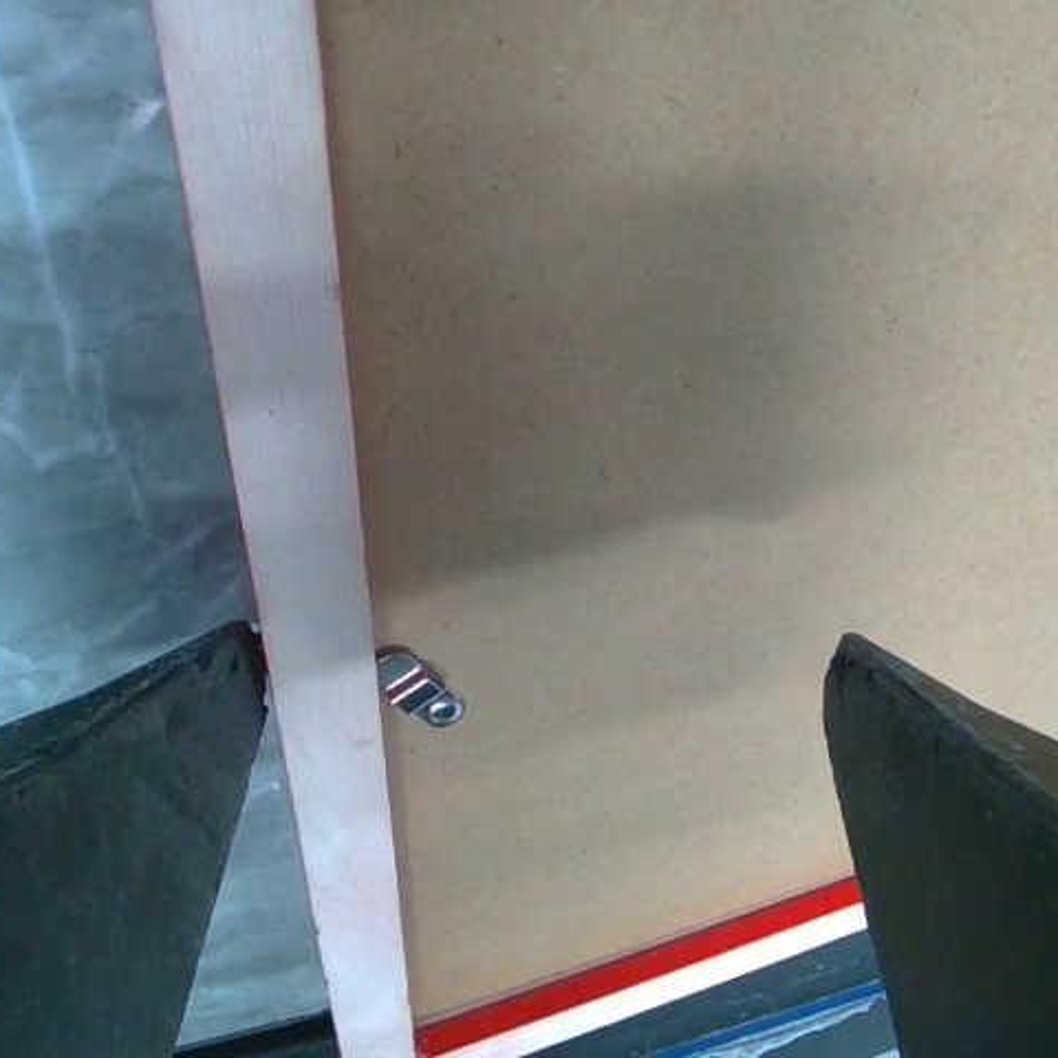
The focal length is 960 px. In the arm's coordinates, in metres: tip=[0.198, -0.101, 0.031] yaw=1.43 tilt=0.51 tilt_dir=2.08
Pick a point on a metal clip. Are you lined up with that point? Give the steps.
Metal clip: pixel (413, 684)
Spot straight below the gripper: (495, 565)
Gap right in the picture ≈ -0.017 m
Gap up in the picture ≈ -0.023 m
Picture right, in the arm's axes = (cos(yaw), sin(yaw)) = (cos(1.43), sin(1.43)) = (0.140, 0.990)
Picture up, in the arm's axes = (-sin(yaw), cos(yaw)) = (-0.990, 0.140)
Move = gap right × picture right + gap up × picture up = -0.017 × (0.140, 0.990) + (-0.023) × (-0.990, 0.140) = (0.020, -0.020) m
Target = tip + move = (0.198, -0.101) + (0.020, -0.020) = (0.218, -0.121) m
Distance to move = √(0.020² + (-0.020)²) = 0.028 m
Lined up (within 0.02 m)? 0.028 ≥ 0.02, so no
